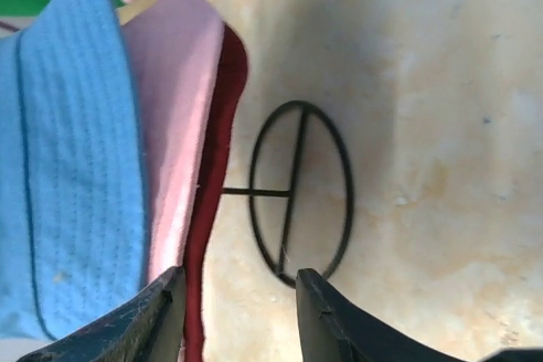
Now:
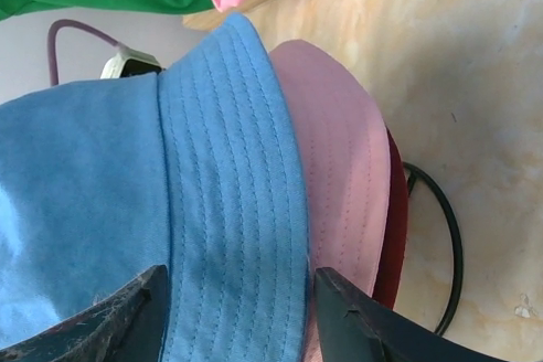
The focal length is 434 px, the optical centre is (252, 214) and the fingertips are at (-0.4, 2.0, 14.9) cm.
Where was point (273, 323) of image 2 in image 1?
[122, 207]
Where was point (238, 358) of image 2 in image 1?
[98, 247]
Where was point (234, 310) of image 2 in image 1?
[88, 203]
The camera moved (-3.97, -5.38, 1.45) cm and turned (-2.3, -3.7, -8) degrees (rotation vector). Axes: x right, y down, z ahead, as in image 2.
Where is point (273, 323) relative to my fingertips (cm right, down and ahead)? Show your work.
Same point in image 1: (122, 207)
Lens distortion: small
With the camera's turn undone = (122, 207) rotated by (2.3, 3.7, 8) degrees = (155, 174)
Parallax in y = 174 - 323 = -149 px
Pixels from centre = 174 - 214 = -40 px
Depth = (focal length × move down - pixels from centre × move ahead) / parallax = (434 × (-5.38) - (-40) × 1.45) / (-149) = (-2334.92 - (-58)) / (-149) = -2276.92 / (-149) = 15.3 cm
Right of the camera = (x - centre x) × depth / focal length = (273 - 252) × 15.3 / 434 = 0.7 cm
Down from the camera = (y - centre y) × depth / focal length = (323 - 214) × 15.3 / 434 = 3.8 cm
Offset = (right, down, depth) - fingertips = (0.7, 3.8, 15.3) - (-0.4, 2.0, 14.9) = (1.1, 1.8, 0.4) cm
If I closed now, would that point be between the fingertips? maybe
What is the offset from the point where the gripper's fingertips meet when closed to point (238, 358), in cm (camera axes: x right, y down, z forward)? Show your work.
Same point in image 1: (98, 247)
Lens distortion: small
With the camera's turn undone = (98, 247) rotated by (2.3, 3.7, 8) degrees = (127, 210)
Parallax in y = 210 - 358 = -148 px
Pixels from centre = 210 - 214 = -4 px
Depth = (focal length × move down - pixels from centre × move ahead) / parallax = (434 × (-5.38) - (-4) × 1.45) / (-148) = (-2334.92 - (-5.8)) / (-148) = -2329.12 / (-148) = 15.7 cm
Right of the camera = (x - centre x) × depth / focal length = (238 - 252) × 15.7 / 434 = -0.5 cm
Down from the camera = (y - centre y) × depth / focal length = (358 - 214) × 15.7 / 434 = 5.2 cm
Offset = (right, down, depth) - fingertips = (-0.5, 5.2, 15.7) - (-0.4, 2.0, 14.9) = (-0.1, 3.2, 0.8) cm
If I closed now, would that point be between the fingertips? no
